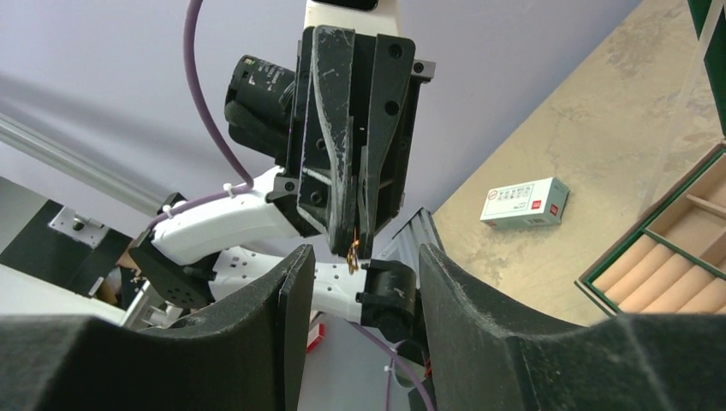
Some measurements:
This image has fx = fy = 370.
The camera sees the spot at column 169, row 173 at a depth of 70 centimeters.
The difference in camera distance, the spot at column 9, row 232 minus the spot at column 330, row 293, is 47 centimeters.
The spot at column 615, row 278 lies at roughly 32 centimeters from the camera.
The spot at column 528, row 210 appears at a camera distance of 48 centimeters.
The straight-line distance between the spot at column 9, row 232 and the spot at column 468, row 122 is 114 centimeters.
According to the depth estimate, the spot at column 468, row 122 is 67 centimeters from the camera.
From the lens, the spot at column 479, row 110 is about 66 centimeters away.
